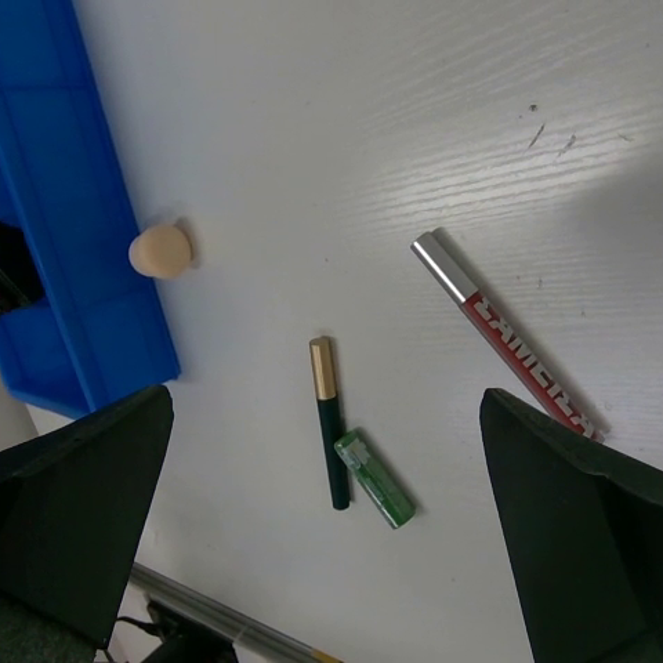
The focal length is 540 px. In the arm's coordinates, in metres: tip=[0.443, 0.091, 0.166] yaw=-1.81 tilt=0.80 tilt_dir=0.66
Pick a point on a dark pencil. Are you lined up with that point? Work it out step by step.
Dark pencil: at (322, 348)
Spot straight below the gripper: (531, 271)
Error right in the image ≈ -0.123 m
Error up in the image ≈ -0.074 m
Image right, in the arm's axes = (cos(yaw), sin(yaw)) = (cos(-1.81), sin(-1.81)) = (-0.237, -0.972)
Image up, in the arm's axes = (-sin(yaw), cos(yaw)) = (0.972, -0.237)
Move = error right × image right + error up × image up = -0.123 × (-0.237, -0.972) + (-0.074) × (0.972, -0.237) = (-0.043, 0.137) m
Goal = tip + move = (0.443, 0.091) + (-0.043, 0.137) = (0.400, 0.228) m
Distance to move = √((-0.043)² + 0.137²) = 0.144 m
Lined up (within 0.02 m)? 0.144 ≥ 0.02, so no
